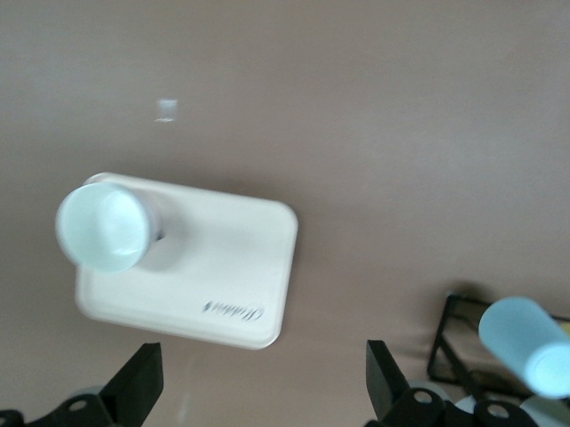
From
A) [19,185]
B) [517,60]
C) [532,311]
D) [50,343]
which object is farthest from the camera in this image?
[50,343]

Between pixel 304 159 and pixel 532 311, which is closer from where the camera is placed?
pixel 532 311

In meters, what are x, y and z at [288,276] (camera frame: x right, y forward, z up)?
(0.000, 0.496, -0.085)

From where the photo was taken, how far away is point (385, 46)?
1.428 ft

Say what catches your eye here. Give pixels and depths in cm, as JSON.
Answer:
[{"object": "white bowl", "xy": [102, 227], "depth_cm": 48.4}]

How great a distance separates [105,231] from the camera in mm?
486

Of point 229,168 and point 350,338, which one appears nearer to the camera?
point 229,168

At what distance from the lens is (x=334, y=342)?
0.510 meters

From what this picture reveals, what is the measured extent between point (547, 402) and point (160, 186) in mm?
563

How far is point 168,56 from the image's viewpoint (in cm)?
45.6

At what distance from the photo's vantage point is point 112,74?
0.465 metres

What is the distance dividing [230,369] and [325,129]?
0.385 m

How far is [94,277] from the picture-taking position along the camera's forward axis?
51.8cm

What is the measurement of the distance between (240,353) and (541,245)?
1.487 feet

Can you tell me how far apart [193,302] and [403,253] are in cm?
31.2

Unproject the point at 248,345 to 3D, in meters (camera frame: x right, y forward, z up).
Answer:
(-0.058, 0.518, -0.193)

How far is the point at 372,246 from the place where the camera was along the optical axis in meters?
0.482

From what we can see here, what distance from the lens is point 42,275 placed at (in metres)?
0.525
